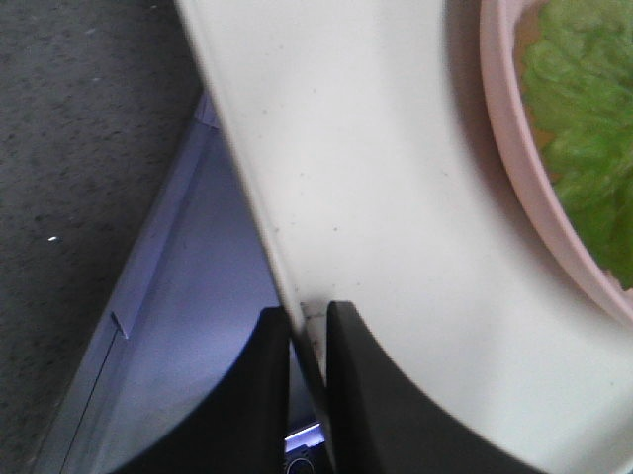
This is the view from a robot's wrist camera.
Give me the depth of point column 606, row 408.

Estimated at 6.6 inches.

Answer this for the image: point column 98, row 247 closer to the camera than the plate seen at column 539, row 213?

no

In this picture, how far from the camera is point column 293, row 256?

Around 5.2 inches.

